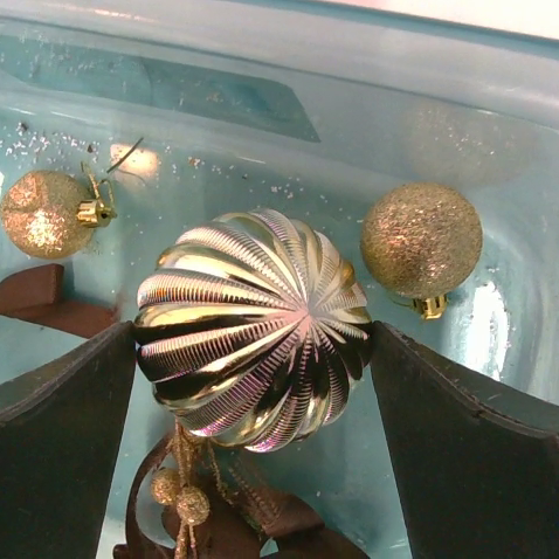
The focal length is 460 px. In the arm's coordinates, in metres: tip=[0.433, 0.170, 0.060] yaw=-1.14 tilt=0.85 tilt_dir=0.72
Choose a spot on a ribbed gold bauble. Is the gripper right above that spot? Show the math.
Ribbed gold bauble: pixel (250, 329)
Spot straight below the gripper: (251, 333)
Error right in the picture: about 0.010 m
Error up in the picture: about 0.007 m
Picture right, in the arm's axes = (cos(yaw), sin(yaw)) = (cos(-1.14), sin(-1.14)) = (0.418, -0.909)
Picture up, in the arm's axes = (-sin(yaw), cos(yaw)) = (0.909, 0.418)
Move = error right * picture right + error up * picture up = 0.010 * (0.418, -0.909) + 0.007 * (0.909, 0.418) = (0.011, -0.006) m
Goal = tip + move = (0.433, 0.170) + (0.011, -0.006) = (0.444, 0.164) m
Distance to move = sqrt(0.011^2 + (-0.006)^2) = 0.013 m
Lined up (within 0.02 m)? 0.013 < 0.02, so yes
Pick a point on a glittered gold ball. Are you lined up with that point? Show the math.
Glittered gold ball: pixel (422, 242)
Spot straight below the gripper: (251, 333)
Error right in the picture: about 0.052 m
Error up in the picture: about 0.029 m
Picture right, in the arm's axes = (cos(yaw), sin(yaw)) = (cos(-1.14), sin(-1.14)) = (0.418, -0.909)
Picture up, in the arm's axes = (-sin(yaw), cos(yaw)) = (0.909, 0.418)
Move = error right * picture right + error up * picture up = 0.052 * (0.418, -0.909) + 0.029 * (0.909, 0.418) = (0.048, -0.035) m
Goal = tip + move = (0.433, 0.170) + (0.048, -0.035) = (0.481, 0.135) m
Distance to move = sqrt(0.048^2 + (-0.035)^2) = 0.059 m
Lined up (within 0.02 m)? 0.059 >= 0.02, so no
